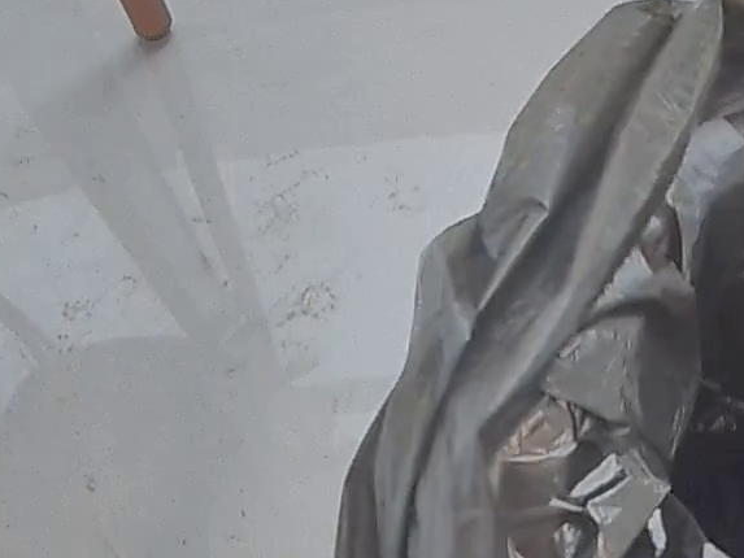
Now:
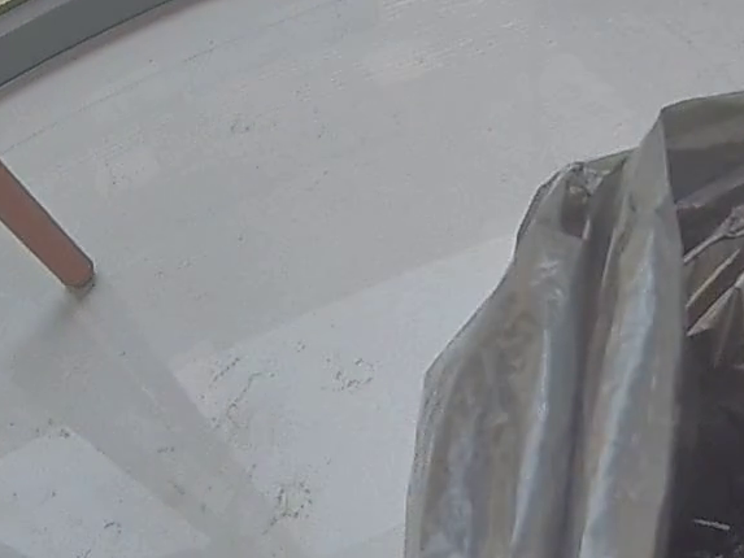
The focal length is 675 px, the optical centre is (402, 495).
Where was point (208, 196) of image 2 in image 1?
out of view
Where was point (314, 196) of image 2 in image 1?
[410, 20]
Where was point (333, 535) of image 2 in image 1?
[344, 343]
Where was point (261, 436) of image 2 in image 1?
[298, 232]
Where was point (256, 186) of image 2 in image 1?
out of view
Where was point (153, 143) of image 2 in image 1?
out of view
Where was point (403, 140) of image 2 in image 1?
out of view
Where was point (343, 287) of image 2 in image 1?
[415, 114]
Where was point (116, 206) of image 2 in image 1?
out of view
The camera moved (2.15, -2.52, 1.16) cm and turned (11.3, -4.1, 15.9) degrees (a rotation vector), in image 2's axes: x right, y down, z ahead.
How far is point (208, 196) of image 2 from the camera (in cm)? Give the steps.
In image 1: out of view, so can't triangulate
Depth by eye ≈ 49.4 cm
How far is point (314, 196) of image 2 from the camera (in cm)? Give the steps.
In image 1: (410, 20)
Lens distortion: too large to triangulate
Depth by eye ≈ 47.8 cm
